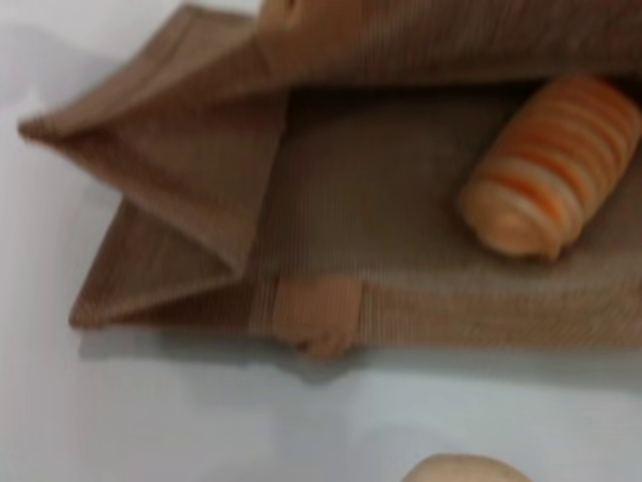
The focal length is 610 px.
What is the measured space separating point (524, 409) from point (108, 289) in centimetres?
18.1

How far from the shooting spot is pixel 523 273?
0.276 metres

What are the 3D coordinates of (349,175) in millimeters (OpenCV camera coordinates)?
(11, -35, 313)

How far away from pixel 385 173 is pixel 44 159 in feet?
0.592

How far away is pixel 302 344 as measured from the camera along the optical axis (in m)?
0.256

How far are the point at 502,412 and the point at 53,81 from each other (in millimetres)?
312

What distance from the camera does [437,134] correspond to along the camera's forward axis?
0.336m

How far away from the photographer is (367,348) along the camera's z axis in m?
0.268

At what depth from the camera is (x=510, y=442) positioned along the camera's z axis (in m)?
0.247

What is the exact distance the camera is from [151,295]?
9.90 inches

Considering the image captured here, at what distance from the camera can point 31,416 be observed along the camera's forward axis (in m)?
0.237

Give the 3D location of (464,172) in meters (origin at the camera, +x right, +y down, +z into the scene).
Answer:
(0.072, -0.037, 0.319)

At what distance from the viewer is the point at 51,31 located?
0.401m

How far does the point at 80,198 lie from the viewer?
31.0 centimetres

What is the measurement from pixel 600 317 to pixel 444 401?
3.01 inches

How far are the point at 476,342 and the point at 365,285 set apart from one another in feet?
0.175

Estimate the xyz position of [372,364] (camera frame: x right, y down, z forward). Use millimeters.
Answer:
(19, 53, 264)

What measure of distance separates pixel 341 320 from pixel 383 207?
6.9 cm
